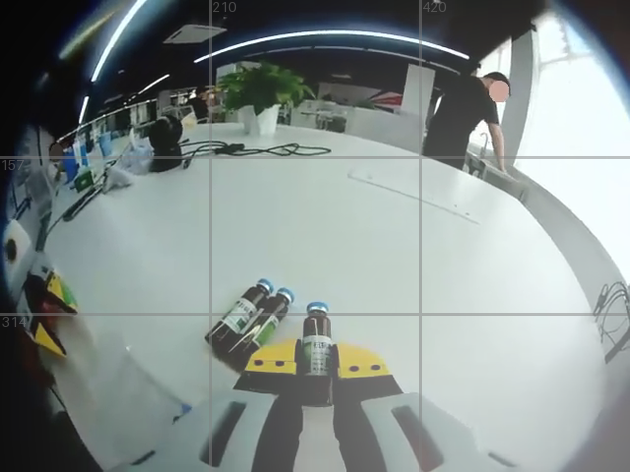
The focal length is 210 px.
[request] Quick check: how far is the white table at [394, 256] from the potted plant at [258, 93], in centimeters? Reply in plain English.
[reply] About 71.1 centimetres, straight-line.
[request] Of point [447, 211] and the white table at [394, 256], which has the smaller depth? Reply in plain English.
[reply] Going with the white table at [394, 256].
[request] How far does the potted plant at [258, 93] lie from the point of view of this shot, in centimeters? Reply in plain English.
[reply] Around 57.1 centimetres.
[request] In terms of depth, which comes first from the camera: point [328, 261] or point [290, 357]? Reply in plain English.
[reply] Point [290, 357] sits closer.
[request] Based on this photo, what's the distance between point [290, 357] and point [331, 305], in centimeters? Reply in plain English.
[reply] Estimated: 8.6 centimetres.
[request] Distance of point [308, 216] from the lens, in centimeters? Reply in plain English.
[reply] Looks like 27.2 centimetres.
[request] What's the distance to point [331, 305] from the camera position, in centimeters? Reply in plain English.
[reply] Point [331, 305] sits about 16.7 centimetres away.
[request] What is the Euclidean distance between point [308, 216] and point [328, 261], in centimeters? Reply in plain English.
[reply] Just about 8.5 centimetres.
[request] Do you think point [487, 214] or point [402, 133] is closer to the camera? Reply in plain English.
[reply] It's point [487, 214].
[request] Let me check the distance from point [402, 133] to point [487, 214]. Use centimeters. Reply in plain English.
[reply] ~90.2 centimetres
